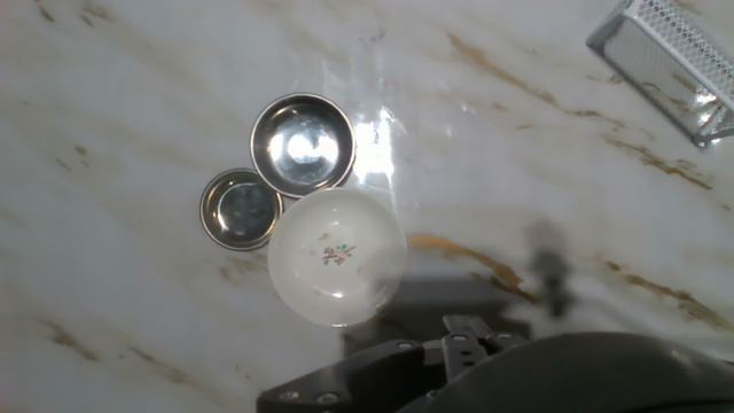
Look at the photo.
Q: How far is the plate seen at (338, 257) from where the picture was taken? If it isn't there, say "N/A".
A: 39.1 cm
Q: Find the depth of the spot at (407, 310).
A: 39.7 cm
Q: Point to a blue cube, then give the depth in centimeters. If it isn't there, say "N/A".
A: N/A
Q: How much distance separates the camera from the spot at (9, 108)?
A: 39.8 cm
